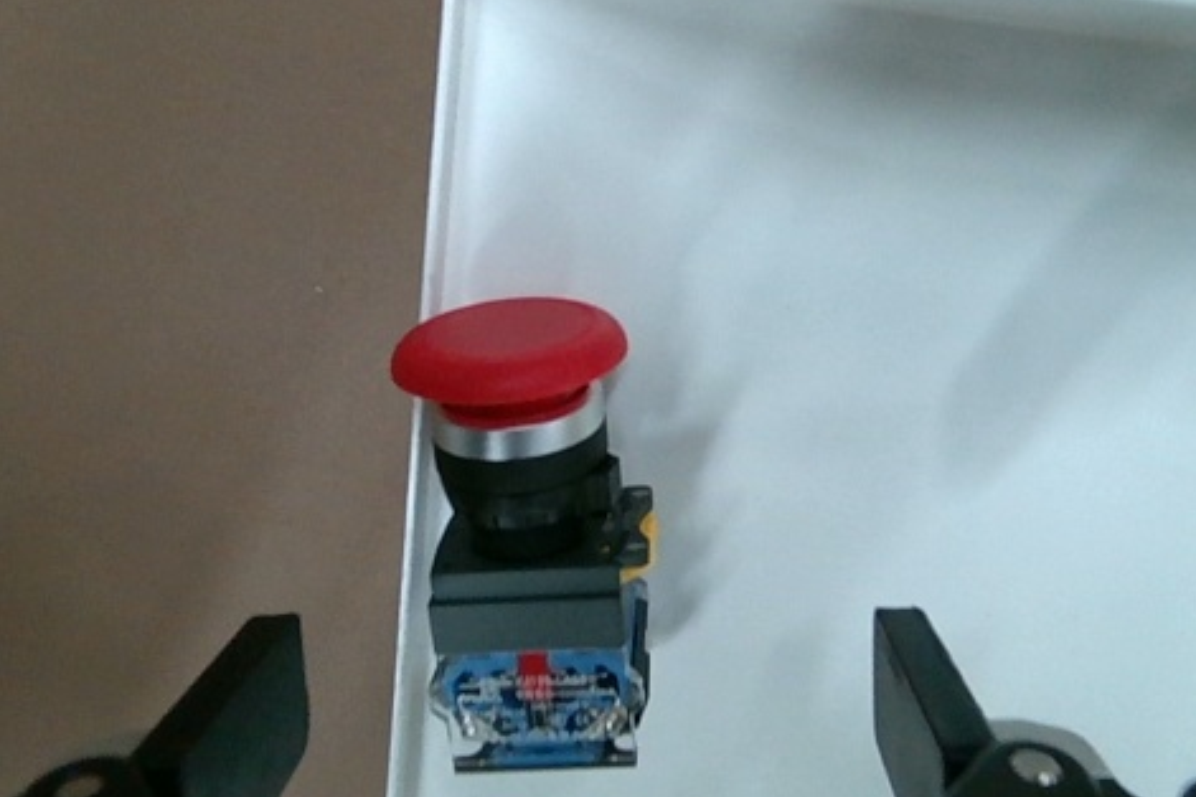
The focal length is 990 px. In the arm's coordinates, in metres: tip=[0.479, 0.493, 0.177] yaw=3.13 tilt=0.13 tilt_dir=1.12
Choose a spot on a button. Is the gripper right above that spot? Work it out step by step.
Button: at (514, 516)
Going straight down, the gripper lands at: (616, 484)
Gap right in the image ≈ -0.021 m
Gap up in the image ≈ -0.002 m
Image right, in the arm's axes = (cos(yaw), sin(yaw)) = (cos(3.13), sin(3.13)) = (-1.000, 0.012)
Image up, in the arm's axes = (-sin(yaw), cos(yaw)) = (-0.012, -1.000)
Move = gap right × image right + gap up × image up = -0.021 × (-1.000, 0.012) + (-0.002) × (-0.012, -1.000) = (0.021, 0.002) m
Goal = tip + move = (0.479, 0.493) + (0.021, 0.002) = (0.500, 0.495) m
Distance to move = √(0.021² + 0.002²) = 0.021 m
Lined up (within 0.02 m)? 0.021 ≥ 0.02, so no
